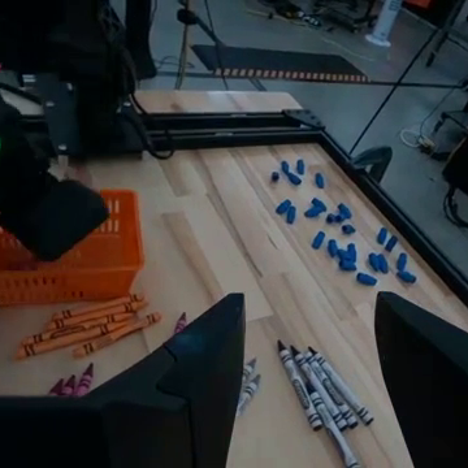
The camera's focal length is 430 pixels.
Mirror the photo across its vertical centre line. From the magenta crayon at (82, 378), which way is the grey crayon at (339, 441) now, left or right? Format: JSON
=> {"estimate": "left"}
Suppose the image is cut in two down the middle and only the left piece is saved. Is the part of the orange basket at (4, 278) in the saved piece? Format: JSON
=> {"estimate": "yes"}
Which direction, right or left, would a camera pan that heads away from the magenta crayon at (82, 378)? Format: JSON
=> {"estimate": "right"}
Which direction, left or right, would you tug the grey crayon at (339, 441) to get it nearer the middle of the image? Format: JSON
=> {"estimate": "left"}
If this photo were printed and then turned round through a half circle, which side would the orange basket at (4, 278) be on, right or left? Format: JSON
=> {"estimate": "right"}
